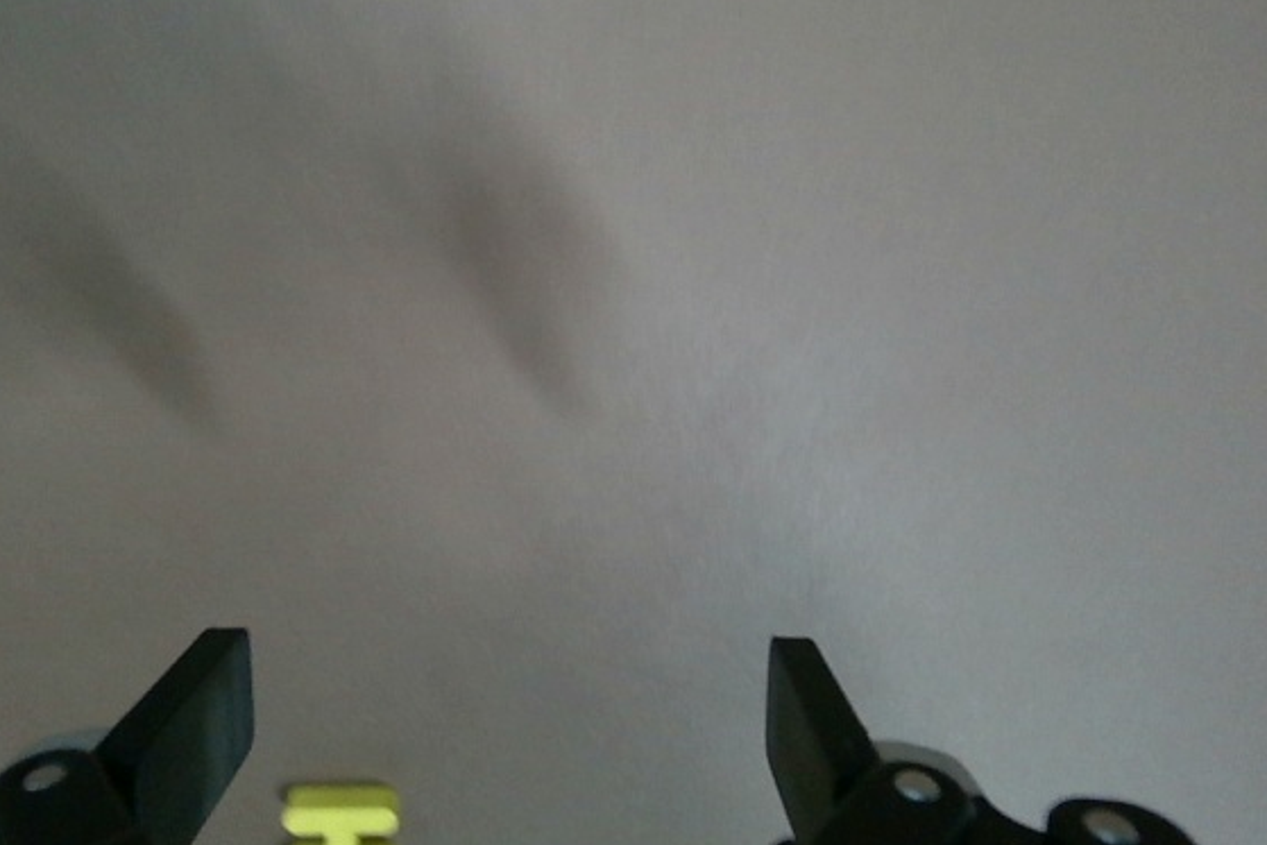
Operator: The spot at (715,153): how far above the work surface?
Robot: 0.0 cm
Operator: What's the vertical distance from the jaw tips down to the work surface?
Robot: 7.3 cm
